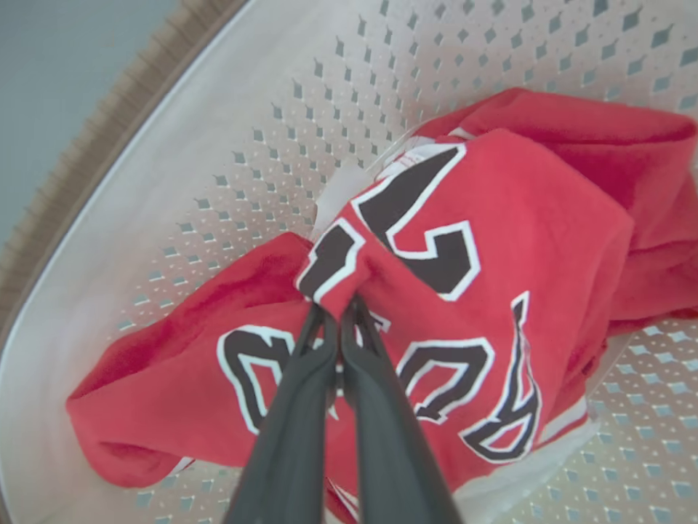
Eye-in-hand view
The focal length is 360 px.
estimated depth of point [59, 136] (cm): 32.6
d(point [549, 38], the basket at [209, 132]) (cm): 15.3
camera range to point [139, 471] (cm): 15.4
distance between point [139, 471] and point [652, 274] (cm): 25.3
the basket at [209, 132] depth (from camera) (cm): 15.9
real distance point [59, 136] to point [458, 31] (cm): 35.9
